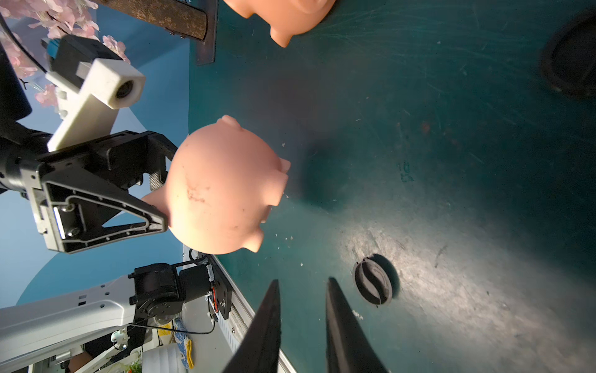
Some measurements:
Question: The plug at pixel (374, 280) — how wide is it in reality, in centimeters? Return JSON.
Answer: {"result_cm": 3.8}

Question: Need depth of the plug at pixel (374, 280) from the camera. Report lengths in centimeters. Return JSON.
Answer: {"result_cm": 17.6}

